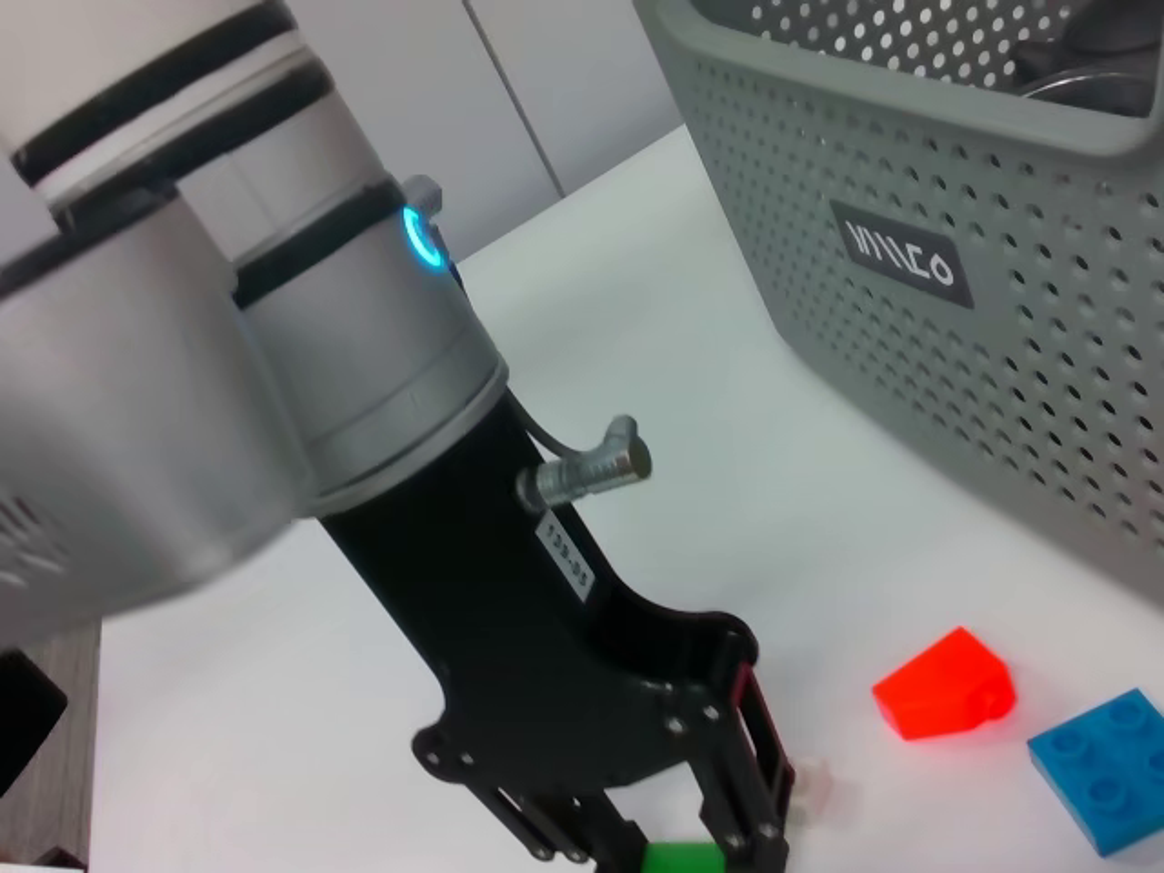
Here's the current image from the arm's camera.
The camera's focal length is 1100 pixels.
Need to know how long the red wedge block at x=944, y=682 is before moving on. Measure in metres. ~0.034 m
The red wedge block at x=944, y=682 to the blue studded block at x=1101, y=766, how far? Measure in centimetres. ~4.2 cm
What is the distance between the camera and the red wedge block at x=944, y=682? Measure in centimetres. ~29.4 cm
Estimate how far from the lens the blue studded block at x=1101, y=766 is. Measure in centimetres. ~26.5 cm
